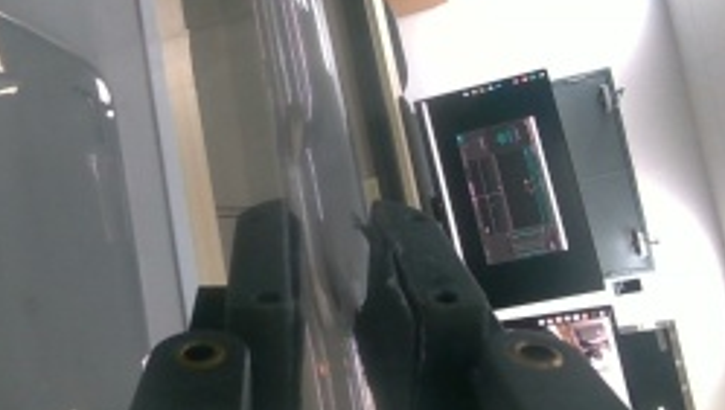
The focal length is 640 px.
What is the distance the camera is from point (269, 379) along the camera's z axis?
0.243ft

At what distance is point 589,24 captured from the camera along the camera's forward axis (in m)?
4.118

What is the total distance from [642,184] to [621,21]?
1.004 meters

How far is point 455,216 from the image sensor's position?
1.751m

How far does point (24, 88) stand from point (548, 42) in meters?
4.212

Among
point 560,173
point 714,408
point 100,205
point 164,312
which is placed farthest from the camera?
point 714,408

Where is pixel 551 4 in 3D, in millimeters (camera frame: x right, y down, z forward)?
(1155, -1250, 4142)

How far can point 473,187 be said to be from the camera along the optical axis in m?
1.751

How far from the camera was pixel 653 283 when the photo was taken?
400.4 centimetres

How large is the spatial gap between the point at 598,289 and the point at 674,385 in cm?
268.5

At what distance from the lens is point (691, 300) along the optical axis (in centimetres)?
399.0

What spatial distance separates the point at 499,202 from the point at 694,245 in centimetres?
277.7

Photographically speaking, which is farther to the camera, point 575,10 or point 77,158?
point 575,10

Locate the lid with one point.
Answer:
(301, 141)

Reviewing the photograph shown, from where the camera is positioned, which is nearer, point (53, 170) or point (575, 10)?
point (53, 170)

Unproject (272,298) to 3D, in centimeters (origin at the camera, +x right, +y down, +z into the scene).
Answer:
(-1.1, 1.1, 7.6)

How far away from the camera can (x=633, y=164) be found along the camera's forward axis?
4.048 meters

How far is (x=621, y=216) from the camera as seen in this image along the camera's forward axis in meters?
3.979
